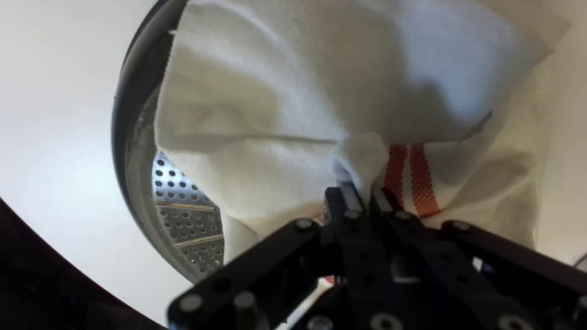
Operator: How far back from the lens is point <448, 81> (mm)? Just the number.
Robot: 157
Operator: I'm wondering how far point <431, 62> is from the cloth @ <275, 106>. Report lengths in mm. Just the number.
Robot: 76
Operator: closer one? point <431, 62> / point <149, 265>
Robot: point <431, 62>
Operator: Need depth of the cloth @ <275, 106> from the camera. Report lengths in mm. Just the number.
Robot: 169
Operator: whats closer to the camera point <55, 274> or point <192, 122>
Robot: point <192, 122>
